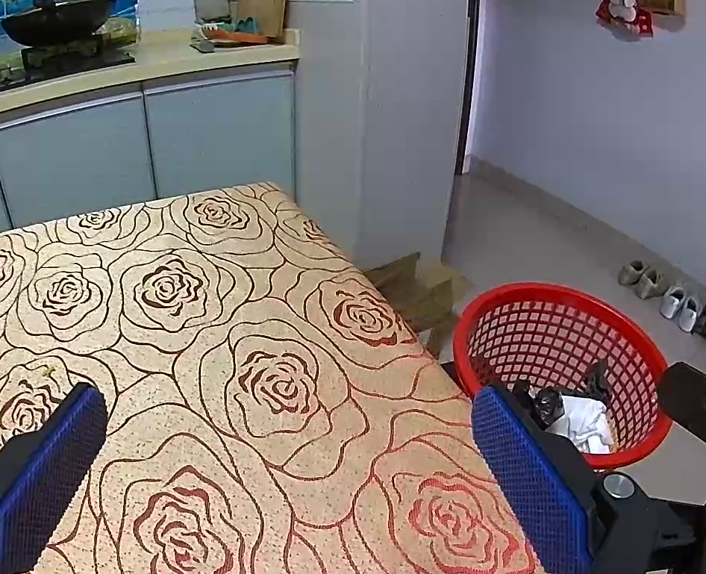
What distance is the worktop at pixel (x=213, y=364) from the camera at?
[A] 0.450 m [B] 0.308 m [C] 0.959 m [D] 0.657 m
B

Need depth of the spot at pixel (x=196, y=556) from the camera.
[A] 0.361 m [B] 0.105 m [C] 0.195 m
C

how far away is the spot at pixel (x=487, y=133) from the camera in this shot
[A] 2.339 m [B] 0.383 m [C] 1.280 m [D] 0.700 m
A

depth from camera for the spot at pixel (x=416, y=554)
[A] 0.209 m [B] 0.439 m [C] 0.303 m [D] 0.636 m
A

How far does the spot at pixel (x=259, y=36) lie from the point of view of this shot?
[A] 0.534 m [B] 1.014 m
B

If you measured from the camera, would the spot at pixel (x=538, y=348) or the spot at pixel (x=215, y=411) be closer?
[A] the spot at pixel (x=538, y=348) [B] the spot at pixel (x=215, y=411)
B

Depth reading at the spot at pixel (x=412, y=420)?
[A] 0.444 m [B] 0.283 m [C] 0.696 m
B

